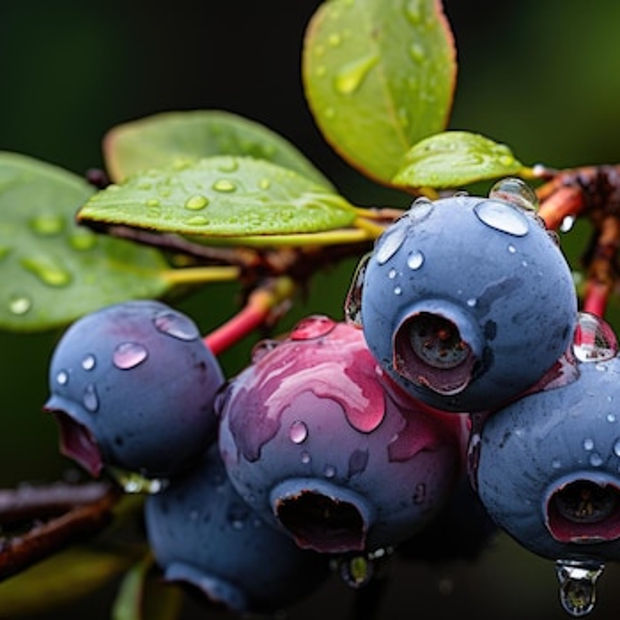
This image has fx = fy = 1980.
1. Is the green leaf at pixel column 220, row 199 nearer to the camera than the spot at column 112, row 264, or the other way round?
green leaf at pixel column 220, row 199
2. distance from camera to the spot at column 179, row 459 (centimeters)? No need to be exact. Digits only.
12
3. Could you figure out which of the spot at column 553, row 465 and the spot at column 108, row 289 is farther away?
spot at column 108, row 289
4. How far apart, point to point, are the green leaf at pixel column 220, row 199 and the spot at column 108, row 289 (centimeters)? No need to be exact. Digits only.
3
